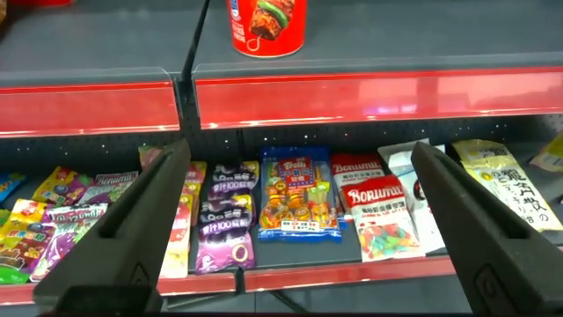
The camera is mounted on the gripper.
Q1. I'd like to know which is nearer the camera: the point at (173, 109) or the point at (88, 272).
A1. point at (88, 272)

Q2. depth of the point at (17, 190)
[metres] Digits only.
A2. 0.671

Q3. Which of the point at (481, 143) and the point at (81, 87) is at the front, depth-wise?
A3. point at (81, 87)

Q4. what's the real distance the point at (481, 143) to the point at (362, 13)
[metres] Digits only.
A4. 0.592

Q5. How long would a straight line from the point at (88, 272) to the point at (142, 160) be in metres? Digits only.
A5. 0.691

